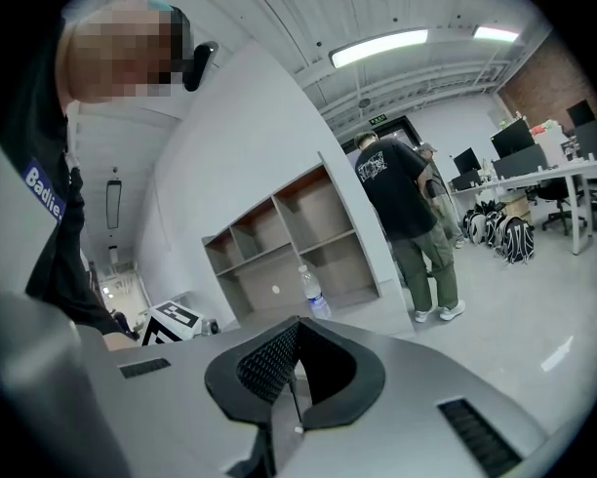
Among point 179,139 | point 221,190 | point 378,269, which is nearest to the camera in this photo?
point 378,269

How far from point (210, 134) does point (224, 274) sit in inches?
37.31

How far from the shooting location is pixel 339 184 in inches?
22.61

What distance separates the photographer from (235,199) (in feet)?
2.559

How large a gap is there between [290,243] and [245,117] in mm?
779

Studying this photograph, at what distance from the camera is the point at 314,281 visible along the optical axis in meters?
0.490

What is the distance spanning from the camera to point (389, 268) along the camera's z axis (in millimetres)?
541

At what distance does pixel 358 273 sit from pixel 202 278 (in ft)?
3.586

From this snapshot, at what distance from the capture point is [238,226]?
71.7 cm

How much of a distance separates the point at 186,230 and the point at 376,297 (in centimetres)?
131.6

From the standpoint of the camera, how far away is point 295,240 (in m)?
0.591

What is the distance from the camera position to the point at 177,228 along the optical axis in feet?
3.552

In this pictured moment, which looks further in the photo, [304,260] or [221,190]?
[221,190]

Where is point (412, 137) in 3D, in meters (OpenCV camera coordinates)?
(2.177, -1.997, 2.113)

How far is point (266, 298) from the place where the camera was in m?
0.776

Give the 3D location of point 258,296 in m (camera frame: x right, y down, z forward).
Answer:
(-0.233, 0.326, 0.798)

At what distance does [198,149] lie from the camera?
874 mm

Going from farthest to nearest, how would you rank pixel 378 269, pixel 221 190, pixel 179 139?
pixel 179 139
pixel 221 190
pixel 378 269

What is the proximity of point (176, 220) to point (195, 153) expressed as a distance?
0.593m

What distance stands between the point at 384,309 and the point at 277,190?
1.858 ft

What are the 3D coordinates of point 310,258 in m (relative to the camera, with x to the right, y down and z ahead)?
(0.053, 0.088, 0.641)

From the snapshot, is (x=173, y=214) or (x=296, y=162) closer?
(x=296, y=162)
